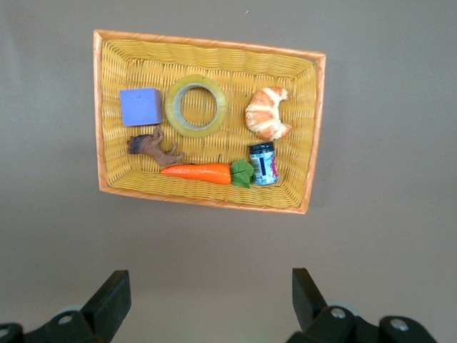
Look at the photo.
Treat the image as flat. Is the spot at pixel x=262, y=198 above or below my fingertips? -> above
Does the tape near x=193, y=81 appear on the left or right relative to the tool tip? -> left
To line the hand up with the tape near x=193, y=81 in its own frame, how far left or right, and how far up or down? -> left: 5.1 centimetres, up: 18.1 centimetres
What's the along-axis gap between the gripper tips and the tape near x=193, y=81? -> around 34.8 centimetres
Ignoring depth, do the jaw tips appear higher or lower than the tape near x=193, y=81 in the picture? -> lower
